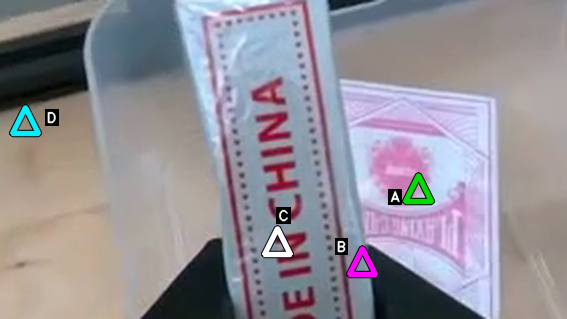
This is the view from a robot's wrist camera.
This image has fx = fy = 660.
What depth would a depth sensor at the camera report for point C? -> about 8 centimeters
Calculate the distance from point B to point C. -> about 1 centimeter
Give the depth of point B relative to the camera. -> about 8 centimeters
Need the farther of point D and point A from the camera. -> point D
